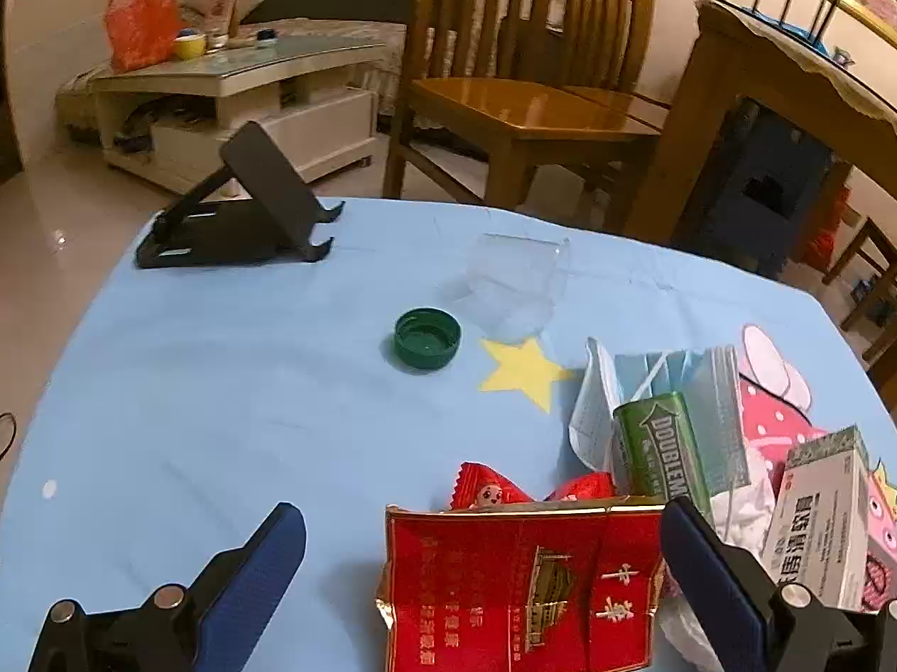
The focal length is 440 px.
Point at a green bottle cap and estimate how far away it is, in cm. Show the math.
Location: (429, 338)
Edges: (393, 331), (458, 347)
Span in the image = √((458 − 393)² + (347 − 331)²) = 67 px
Physical span ≈ 3.3 cm
Depth = focal length × physical span / span in the image = 440 × 3.3 / 67 = 21.7 cm
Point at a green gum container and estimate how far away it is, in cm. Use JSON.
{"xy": [655, 447], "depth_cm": 15.6}
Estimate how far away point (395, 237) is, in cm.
27.4
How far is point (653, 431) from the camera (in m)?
0.158
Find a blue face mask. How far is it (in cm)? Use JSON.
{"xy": [682, 384], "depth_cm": 17.9}
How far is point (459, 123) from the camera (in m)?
0.656
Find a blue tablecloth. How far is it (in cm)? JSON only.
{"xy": [229, 405], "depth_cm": 17.5}
